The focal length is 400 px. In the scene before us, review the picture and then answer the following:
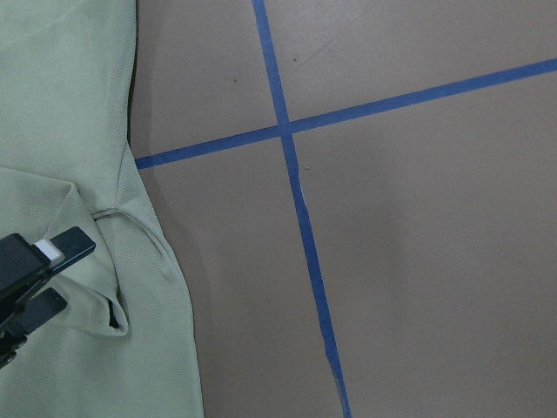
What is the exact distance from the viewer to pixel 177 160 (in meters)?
0.353

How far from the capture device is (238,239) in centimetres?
34.3

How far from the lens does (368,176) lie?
13.23 inches

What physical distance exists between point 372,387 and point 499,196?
0.609ft

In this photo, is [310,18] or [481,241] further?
[310,18]

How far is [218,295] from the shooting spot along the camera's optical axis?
0.341 m

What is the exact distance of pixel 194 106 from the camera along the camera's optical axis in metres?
0.355

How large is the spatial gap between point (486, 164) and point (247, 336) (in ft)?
0.794

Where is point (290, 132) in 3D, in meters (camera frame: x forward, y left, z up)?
(0.345, -0.009, 0.064)

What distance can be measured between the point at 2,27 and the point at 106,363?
0.326m

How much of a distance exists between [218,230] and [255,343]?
0.327 ft

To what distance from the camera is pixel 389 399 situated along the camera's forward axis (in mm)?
323

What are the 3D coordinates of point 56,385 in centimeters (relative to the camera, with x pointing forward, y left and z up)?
(34.8, 19.4, -15.4)

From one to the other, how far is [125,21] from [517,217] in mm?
369

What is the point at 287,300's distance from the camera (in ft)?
1.101

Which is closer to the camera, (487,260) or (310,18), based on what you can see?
(487,260)

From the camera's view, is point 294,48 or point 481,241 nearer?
point 481,241

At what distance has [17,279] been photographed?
0.223 metres

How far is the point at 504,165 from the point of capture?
0.326 m

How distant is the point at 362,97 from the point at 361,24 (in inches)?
2.49

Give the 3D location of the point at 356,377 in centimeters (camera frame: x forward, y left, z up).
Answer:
(32.6, -6.2, -13.8)
